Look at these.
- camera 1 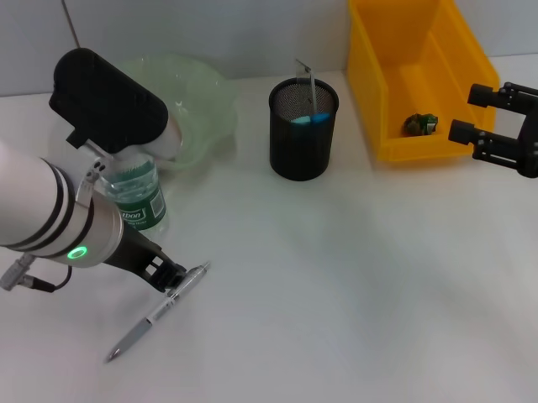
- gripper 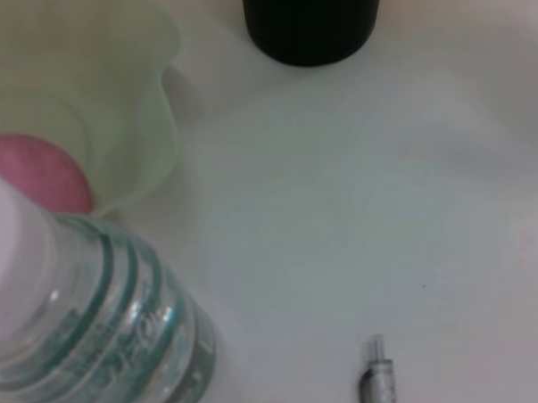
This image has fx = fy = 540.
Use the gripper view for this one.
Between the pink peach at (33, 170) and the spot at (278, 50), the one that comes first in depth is the pink peach at (33, 170).
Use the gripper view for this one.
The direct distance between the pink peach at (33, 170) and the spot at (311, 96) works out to 15 centimeters.
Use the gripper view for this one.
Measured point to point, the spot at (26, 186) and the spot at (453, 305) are 21 centimeters apart.
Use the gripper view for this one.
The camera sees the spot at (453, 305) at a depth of 26 centimeters.
